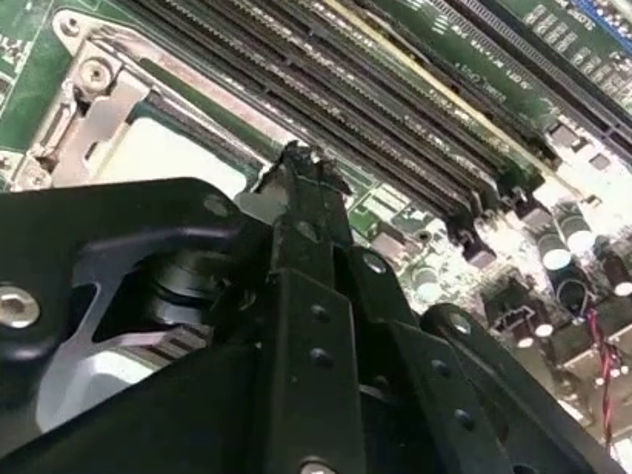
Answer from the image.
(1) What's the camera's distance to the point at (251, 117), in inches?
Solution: I'd say 6.9 in.
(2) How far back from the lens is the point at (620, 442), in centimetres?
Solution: Looks like 20.9 cm.
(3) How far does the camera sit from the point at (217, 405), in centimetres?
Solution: That's 7.5 cm.
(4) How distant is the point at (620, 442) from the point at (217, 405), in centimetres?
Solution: That's roughly 18.0 cm.
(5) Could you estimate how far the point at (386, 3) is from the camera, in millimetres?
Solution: Roughly 156 mm.
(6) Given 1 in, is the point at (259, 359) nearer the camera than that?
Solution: no
